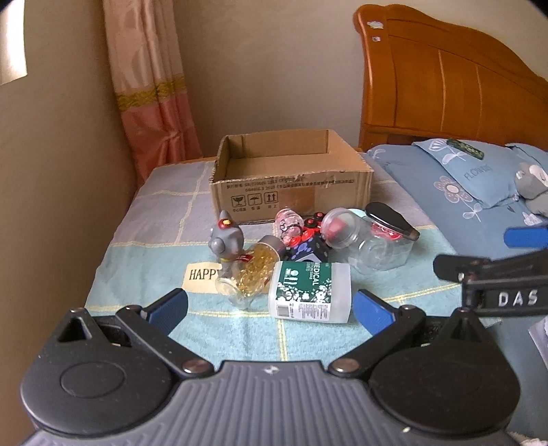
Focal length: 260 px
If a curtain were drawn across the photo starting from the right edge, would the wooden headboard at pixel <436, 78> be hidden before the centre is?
yes
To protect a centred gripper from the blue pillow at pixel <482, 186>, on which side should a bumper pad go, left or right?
right
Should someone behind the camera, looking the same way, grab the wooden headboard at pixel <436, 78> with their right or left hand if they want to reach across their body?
left
